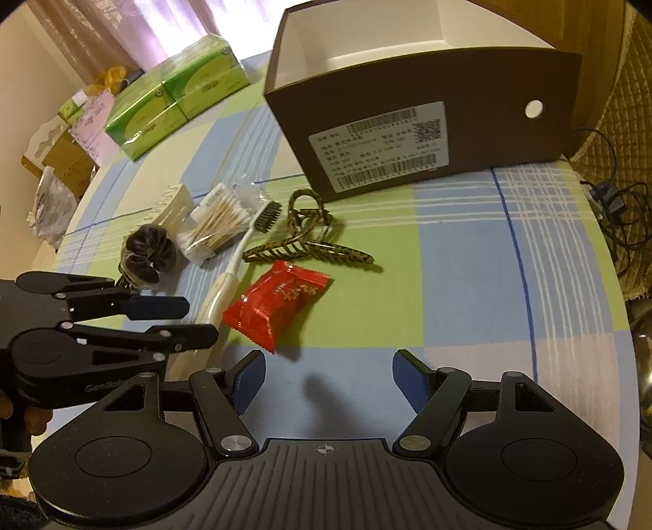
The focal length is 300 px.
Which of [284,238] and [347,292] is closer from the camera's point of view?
[347,292]

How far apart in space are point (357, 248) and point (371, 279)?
2.9 centimetres

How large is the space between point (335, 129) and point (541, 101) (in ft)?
0.540

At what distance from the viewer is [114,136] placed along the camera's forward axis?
0.386 metres

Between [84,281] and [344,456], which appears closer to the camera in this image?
[344,456]

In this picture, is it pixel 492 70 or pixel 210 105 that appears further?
pixel 210 105

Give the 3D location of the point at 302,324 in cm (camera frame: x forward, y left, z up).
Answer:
(21.2, 1.6, -3.0)

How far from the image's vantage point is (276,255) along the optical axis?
0.240 meters

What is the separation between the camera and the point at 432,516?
0.120 feet

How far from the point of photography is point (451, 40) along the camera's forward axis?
1.091 feet

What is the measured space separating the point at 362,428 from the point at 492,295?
120mm

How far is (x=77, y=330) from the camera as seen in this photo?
12.1cm

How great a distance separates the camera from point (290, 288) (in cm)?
20.5

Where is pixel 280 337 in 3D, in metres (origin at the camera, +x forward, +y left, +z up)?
(0.212, 0.032, -0.040)

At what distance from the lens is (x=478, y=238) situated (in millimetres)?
202

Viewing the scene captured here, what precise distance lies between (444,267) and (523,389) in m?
0.136

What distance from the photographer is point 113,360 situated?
0.121m

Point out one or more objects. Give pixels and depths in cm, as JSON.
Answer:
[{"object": "red packet", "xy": [279, 302], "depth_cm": 19.5}, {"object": "brown box", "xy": [408, 82], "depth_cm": 15.8}]
